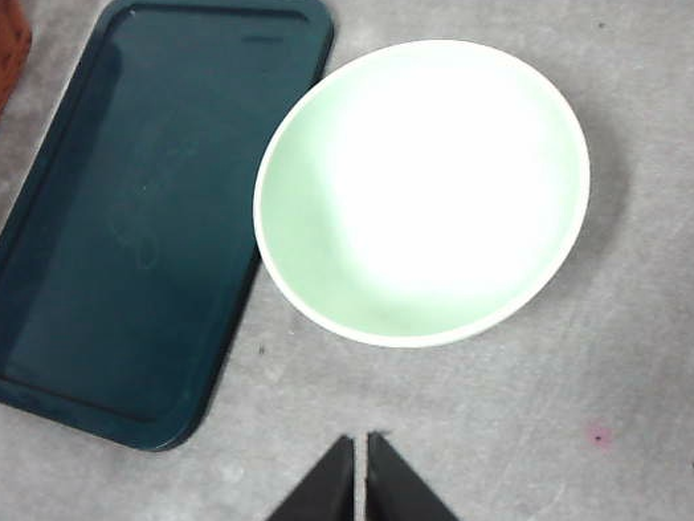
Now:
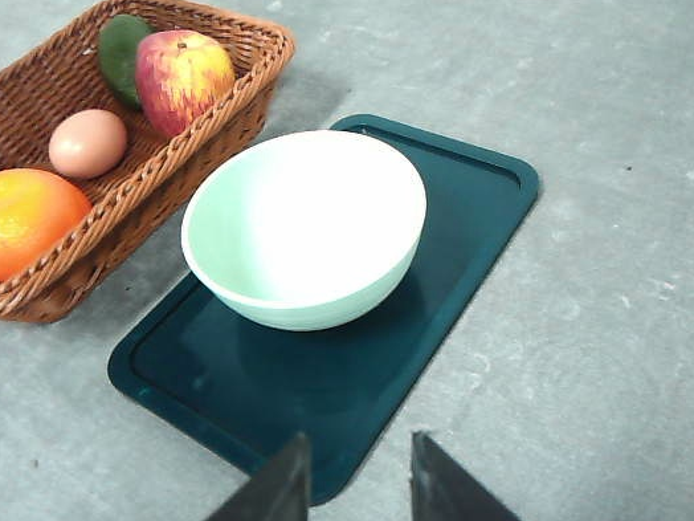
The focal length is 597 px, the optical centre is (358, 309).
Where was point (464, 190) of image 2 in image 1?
[255, 52]
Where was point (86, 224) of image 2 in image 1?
out of view
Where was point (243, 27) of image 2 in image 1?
out of view
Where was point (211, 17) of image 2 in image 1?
out of view
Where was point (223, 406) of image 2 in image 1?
[67, 375]
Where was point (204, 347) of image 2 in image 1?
[34, 320]
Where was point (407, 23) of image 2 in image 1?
out of view
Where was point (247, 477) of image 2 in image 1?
[110, 438]
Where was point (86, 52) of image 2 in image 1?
out of view
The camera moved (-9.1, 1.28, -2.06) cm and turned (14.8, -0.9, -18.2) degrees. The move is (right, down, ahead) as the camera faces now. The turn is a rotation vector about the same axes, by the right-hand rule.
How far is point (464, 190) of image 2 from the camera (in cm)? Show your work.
Same point in image 1: (255, 52)
Lens distortion: small
With the camera's turn undone = (255, 52) rotated by (-14.8, 0.9, 18.2) degrees = (328, 202)
Disparity in x = 328 - 464 = -136 px
Pixels from centre = 328 - 358 = -30 px
Depth = (focal length * move right - pixels from centre * move ahead) / disparity = (597 * (-9.1) - (-30) * (-2.06)) / (-136) = (-5432.7 - 61.8) / (-136) = -5494.5 / (-136) = 40.4 cm
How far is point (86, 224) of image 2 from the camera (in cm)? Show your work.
Same point in image 1: out of view, so can't triangulate
Depth by eye ≈ 34.3 cm
